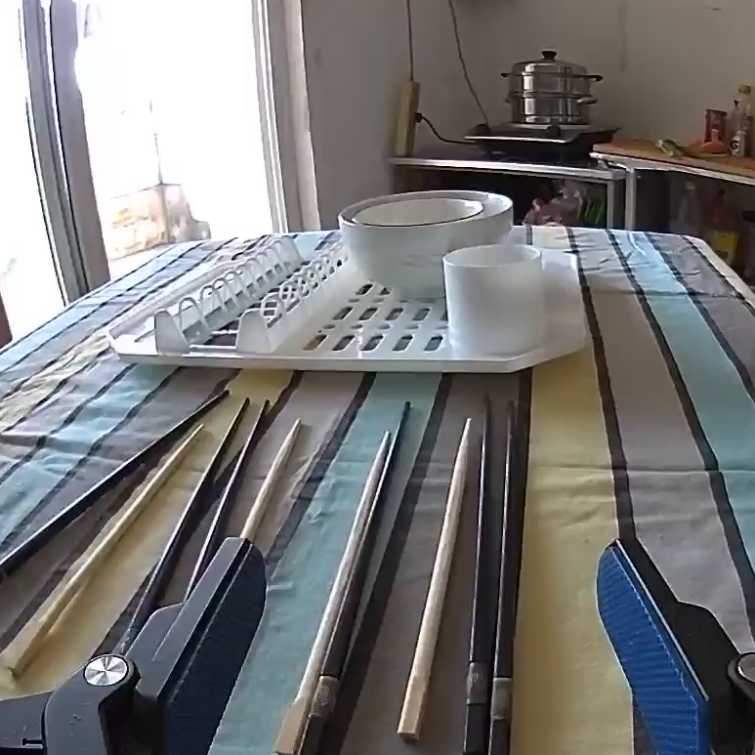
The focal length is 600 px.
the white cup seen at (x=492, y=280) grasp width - 64mm
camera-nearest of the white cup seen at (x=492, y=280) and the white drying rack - the white cup
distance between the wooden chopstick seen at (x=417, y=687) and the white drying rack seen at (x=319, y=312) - 373mm
